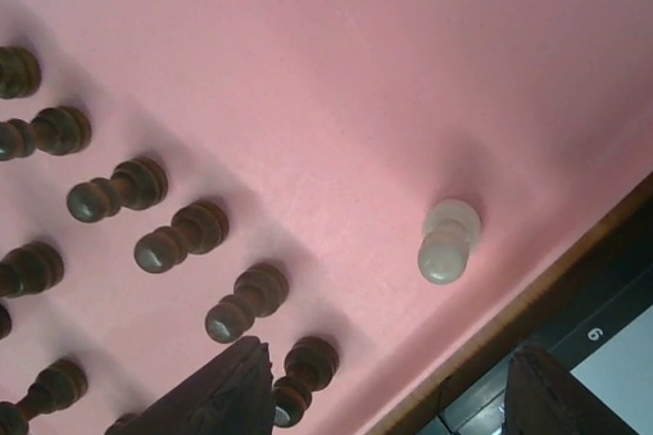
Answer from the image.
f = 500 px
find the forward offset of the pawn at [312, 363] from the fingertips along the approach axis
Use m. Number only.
0.039
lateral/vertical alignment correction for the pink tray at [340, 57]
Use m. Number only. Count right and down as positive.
(-0.015, -0.046)
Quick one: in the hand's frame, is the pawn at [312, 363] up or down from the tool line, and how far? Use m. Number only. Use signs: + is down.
0.038
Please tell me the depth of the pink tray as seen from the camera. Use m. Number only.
0.132
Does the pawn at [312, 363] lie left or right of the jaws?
left
